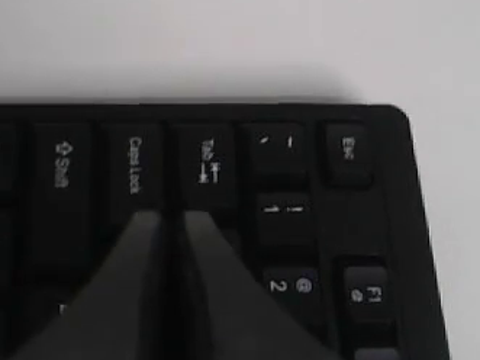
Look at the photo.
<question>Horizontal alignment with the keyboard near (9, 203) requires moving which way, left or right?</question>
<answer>From what I can see, left.</answer>
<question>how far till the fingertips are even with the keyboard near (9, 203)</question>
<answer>Still 6.1 centimetres.</answer>
